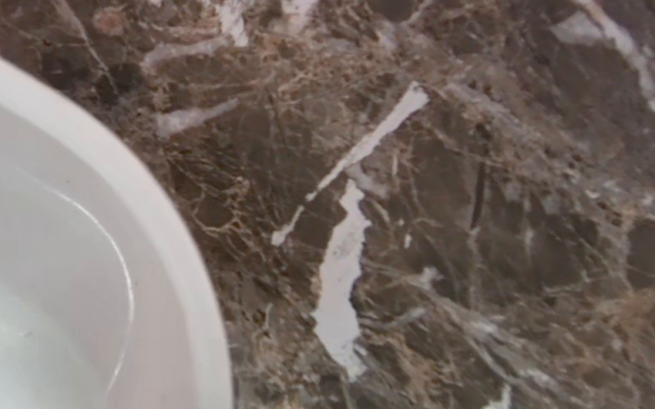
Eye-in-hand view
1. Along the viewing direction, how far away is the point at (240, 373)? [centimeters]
Somewhere near 14.2 cm.
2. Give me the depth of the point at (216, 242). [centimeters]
Approximately 13.9 cm.
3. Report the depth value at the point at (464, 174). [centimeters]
Its depth is about 15.6 cm.
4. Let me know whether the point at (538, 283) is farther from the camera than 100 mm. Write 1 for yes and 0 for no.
1
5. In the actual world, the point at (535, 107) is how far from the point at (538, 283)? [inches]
Around 1.8 in, point to point.
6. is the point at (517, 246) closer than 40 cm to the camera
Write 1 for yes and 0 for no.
1
